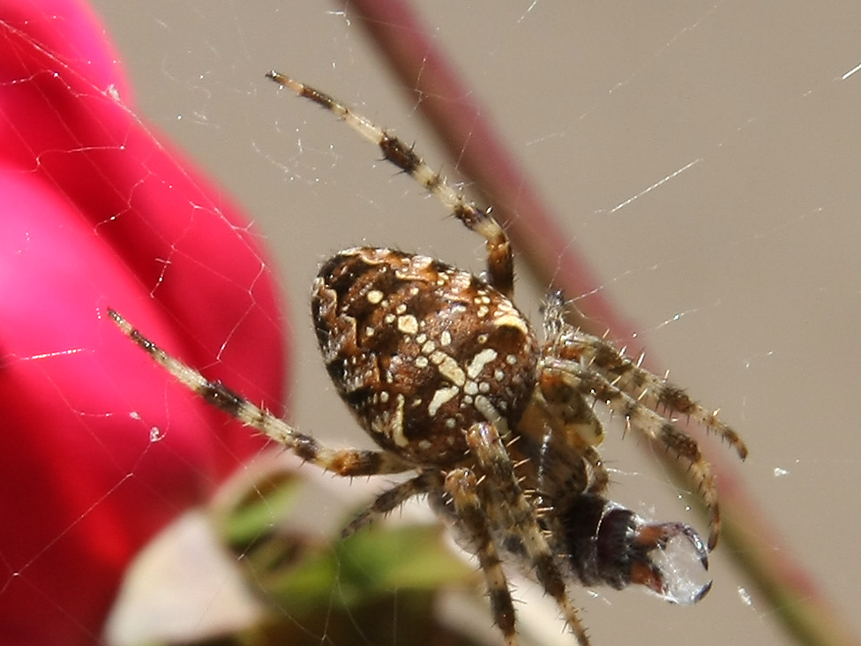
| the brown and white spider at <485, 412> real-world length | 3.0 centimeters |
| the brown and white spider at <485, 412> distance from lens | 6.5 centimeters |
